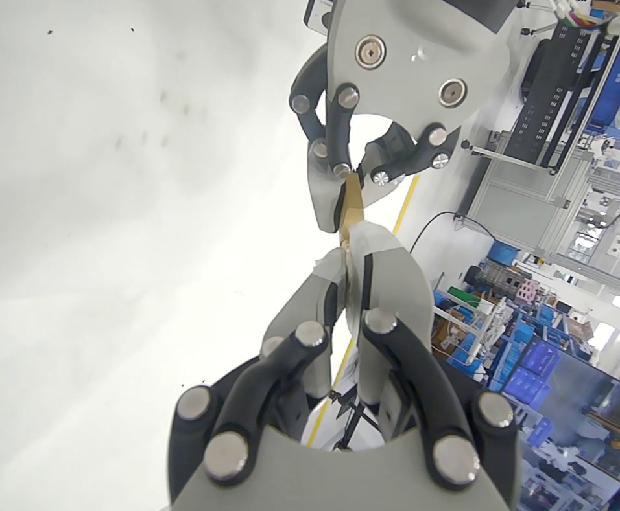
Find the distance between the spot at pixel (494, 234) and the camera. 2.776 meters
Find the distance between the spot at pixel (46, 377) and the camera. 0.233 meters
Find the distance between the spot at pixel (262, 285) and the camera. 0.361 meters
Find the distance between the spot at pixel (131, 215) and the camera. 0.225 meters
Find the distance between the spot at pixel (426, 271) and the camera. 3.116 meters
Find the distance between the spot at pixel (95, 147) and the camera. 0.190 meters
